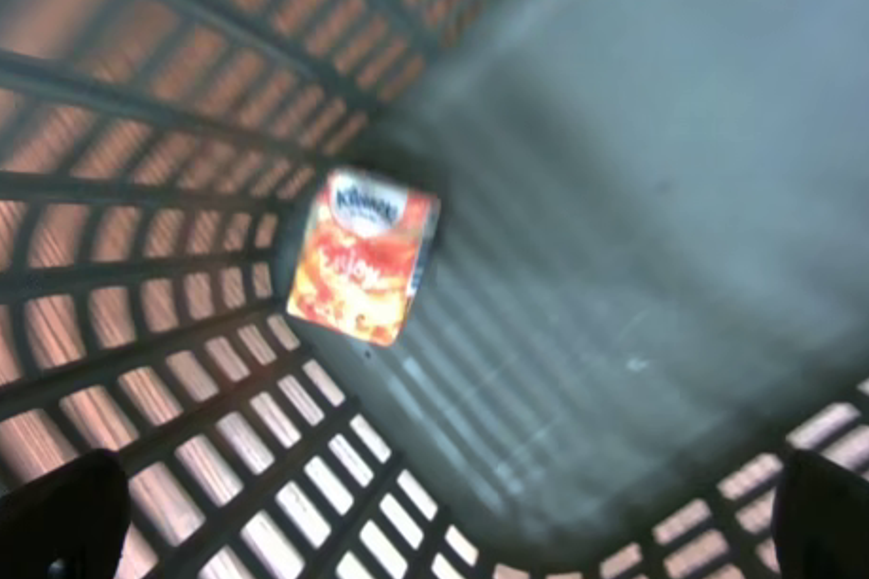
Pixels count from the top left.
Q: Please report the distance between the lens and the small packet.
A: The range from the camera to the small packet is 11.3 inches.
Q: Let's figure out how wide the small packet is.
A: A grasp on the small packet requires a jaw opening of about 2.2 inches.
